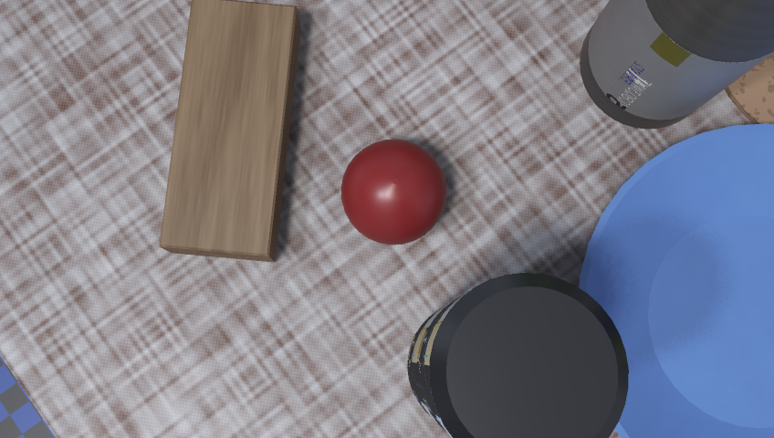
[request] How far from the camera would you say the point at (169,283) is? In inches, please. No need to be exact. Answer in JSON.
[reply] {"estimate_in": 14}
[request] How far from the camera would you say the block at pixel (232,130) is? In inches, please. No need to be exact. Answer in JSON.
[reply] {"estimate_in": 13}
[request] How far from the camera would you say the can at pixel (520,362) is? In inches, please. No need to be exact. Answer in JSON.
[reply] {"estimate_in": 9}
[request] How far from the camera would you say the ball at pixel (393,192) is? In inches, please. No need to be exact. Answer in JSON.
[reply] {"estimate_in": 13}
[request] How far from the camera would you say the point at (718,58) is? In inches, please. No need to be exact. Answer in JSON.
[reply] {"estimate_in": 11}
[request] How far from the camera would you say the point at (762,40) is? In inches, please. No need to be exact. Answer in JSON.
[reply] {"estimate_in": 11}
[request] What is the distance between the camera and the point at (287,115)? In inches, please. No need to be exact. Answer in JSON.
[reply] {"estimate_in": 14}
